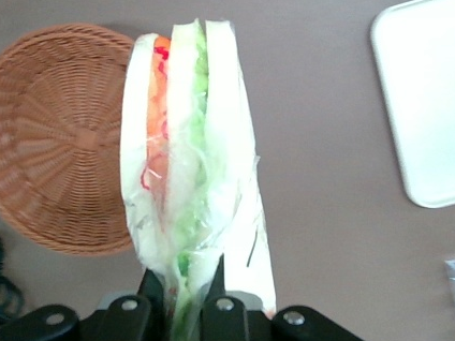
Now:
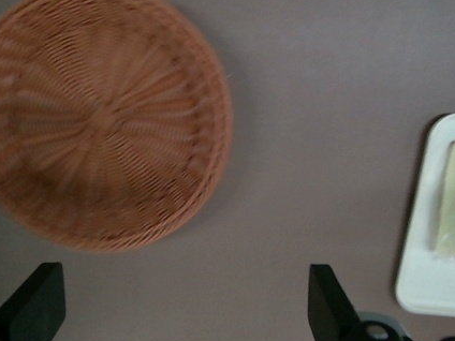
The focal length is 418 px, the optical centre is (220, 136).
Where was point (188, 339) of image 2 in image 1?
hidden
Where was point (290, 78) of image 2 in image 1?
hidden
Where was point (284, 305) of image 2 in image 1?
[311, 245]
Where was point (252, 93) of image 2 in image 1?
hidden
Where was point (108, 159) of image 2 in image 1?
[106, 172]
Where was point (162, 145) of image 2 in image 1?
hidden
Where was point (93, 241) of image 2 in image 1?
[115, 243]
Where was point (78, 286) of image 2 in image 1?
[128, 291]
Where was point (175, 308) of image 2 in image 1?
hidden
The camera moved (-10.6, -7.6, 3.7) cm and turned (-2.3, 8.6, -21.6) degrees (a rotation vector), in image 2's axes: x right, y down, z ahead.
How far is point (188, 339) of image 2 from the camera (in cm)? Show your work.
In image 1: hidden, so can't triangulate
Depth by eye ≈ 55.7 cm
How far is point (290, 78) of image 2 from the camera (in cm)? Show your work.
In image 1: hidden, so can't triangulate
Depth by eye ≈ 49.6 cm
